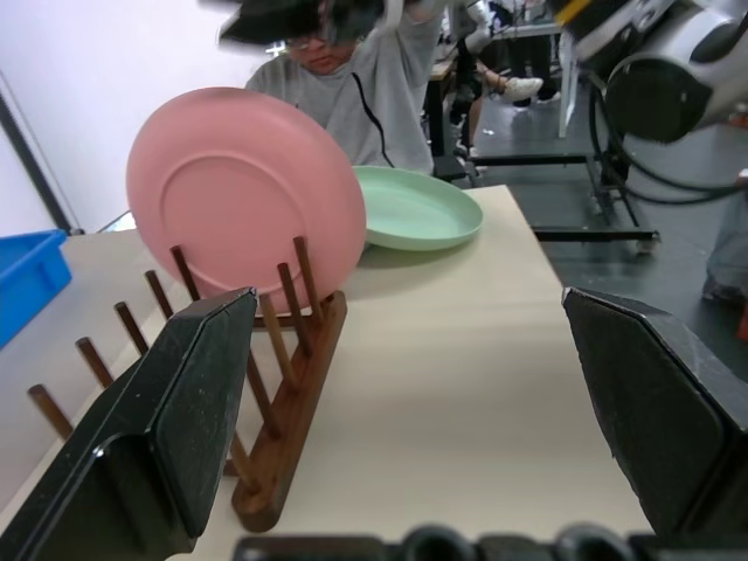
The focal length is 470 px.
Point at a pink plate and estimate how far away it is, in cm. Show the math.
Position in the image: (235, 174)
Edges: (127, 171), (365, 222)
Size in pixels = sqrt((365 - 127)^2 + (222 - 171)^2) = 243 px
True size: about 18.7 cm
Depth = focal length * true size / size in pixels = 470 * 18.7 / 243 = 36.2 cm
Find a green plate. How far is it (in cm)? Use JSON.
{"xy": [416, 213], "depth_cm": 57.7}
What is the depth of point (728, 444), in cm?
6.0
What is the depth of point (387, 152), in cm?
110.9
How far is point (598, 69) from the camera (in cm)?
31.6
